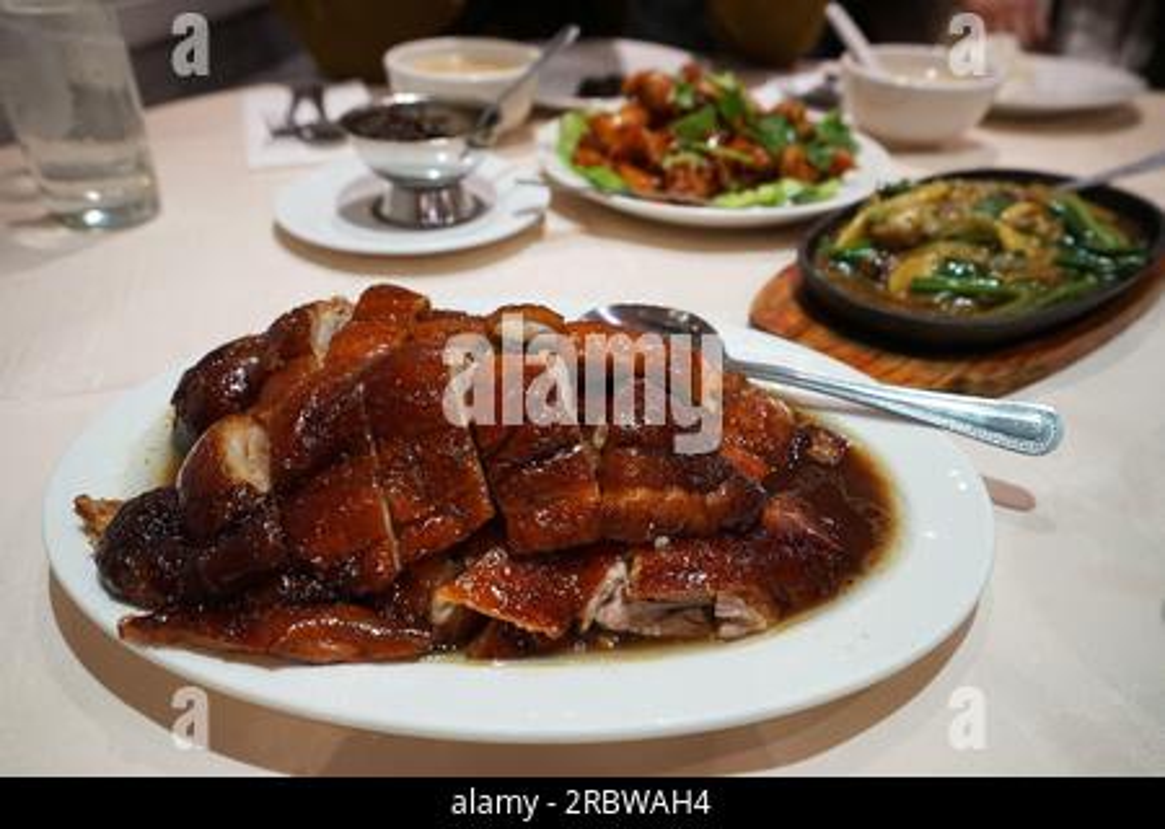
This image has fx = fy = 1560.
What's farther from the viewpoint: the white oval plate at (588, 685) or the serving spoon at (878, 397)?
the serving spoon
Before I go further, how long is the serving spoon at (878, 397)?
approx. 21.2 centimetres
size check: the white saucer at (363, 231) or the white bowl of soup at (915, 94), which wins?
the white saucer
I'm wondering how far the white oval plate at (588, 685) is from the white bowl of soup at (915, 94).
approx. 58.5 centimetres
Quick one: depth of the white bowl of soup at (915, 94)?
approx. 101.2 centimetres
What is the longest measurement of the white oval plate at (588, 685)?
approx. 32.5 centimetres
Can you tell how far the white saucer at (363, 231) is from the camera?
approx. 88.7 centimetres
